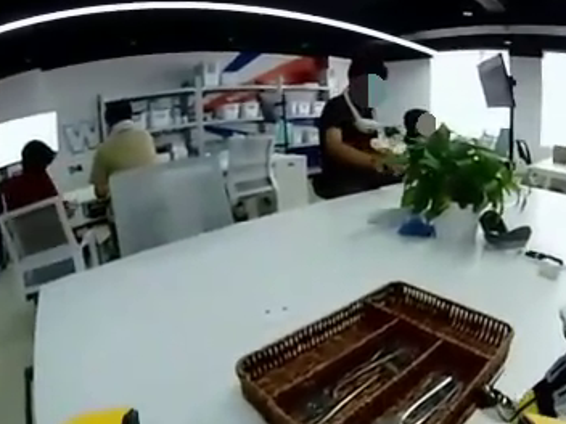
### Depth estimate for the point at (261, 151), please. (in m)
3.00 meters.

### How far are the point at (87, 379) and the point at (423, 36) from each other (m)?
6.24 meters.

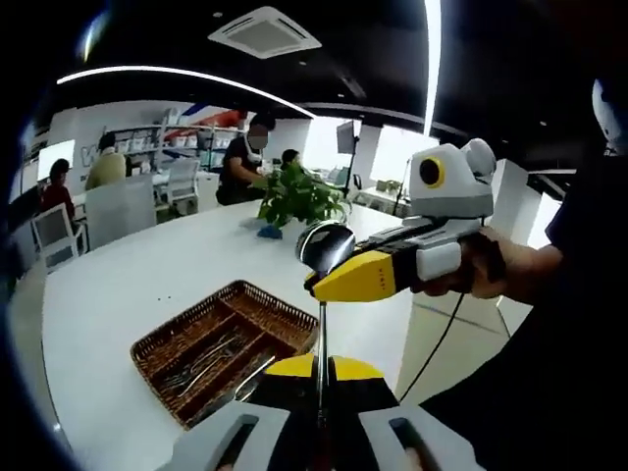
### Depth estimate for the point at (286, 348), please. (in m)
0.38 meters.

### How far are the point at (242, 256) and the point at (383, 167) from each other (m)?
5.16 meters.

